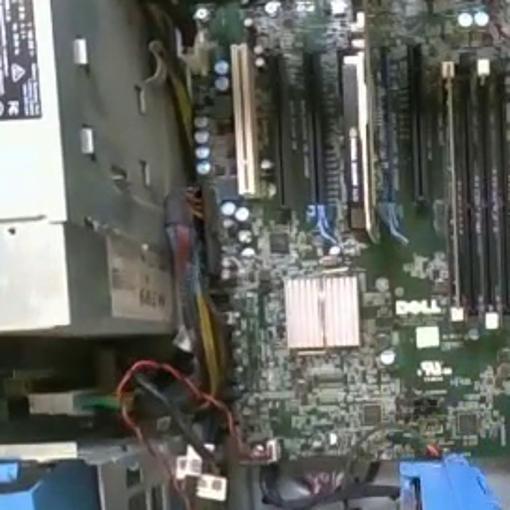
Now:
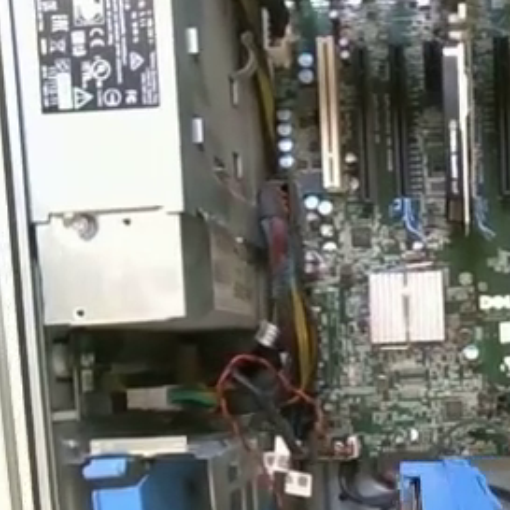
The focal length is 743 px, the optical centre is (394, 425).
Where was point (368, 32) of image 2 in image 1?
[284, 40]
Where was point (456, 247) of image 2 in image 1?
[372, 252]
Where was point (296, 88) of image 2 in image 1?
[213, 96]
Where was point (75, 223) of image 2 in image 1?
out of view
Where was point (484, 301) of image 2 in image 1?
[400, 306]
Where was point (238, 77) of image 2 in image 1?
[146, 85]
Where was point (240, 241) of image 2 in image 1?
[146, 248]
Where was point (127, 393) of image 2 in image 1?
[30, 398]
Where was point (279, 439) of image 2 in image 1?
[188, 444]
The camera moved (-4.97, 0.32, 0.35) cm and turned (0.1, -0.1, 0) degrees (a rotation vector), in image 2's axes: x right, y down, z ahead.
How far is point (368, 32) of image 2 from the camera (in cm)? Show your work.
Same point in image 1: (284, 40)
Lens distortion: small
Corrected for the turn = (284, 40) rotated by (-0.1, 0.1, 0) degrees = (285, 42)
Disparity in x = 285 - 368 = -83 px
Pixels from centre = 285 - 394 = -109 px
Depth = (focal length * move right - pixels from centre * move ahead) / disparity = (743 * (-4.97) - (-109) * 0.35) / (-83) = (-3692.71 - (-38.15)) / (-83) = -3654.56 / (-83) = 44.0 cm
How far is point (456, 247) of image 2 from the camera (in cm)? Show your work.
Same point in image 1: (372, 252)
Lens distortion: small
Corrected for the turn = (372, 252) rotated by (-0.1, 0.1, 0) degrees = (373, 253)
Disparity in x = 373 - 456 = -83 px
Pixels from centre = 373 - 394 = -21 px
Depth = (focal length * move right - pixels from centre * move ahead) / disparity = (743 * (-4.97) - (-21) * 0.35) / (-83) = (-3692.71 - (-7.35)) / (-83) = -3685.36 / (-83) = 44.4 cm
